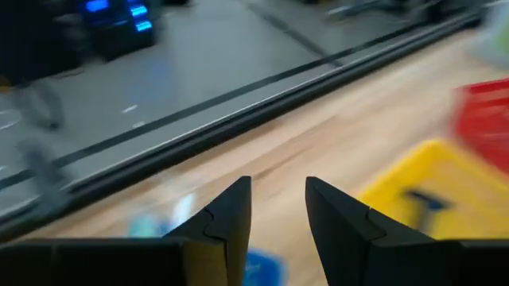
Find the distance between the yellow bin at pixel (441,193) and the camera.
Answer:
0.249 metres
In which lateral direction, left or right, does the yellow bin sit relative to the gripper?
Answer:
Right
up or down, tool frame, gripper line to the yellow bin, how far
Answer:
0.074 metres down
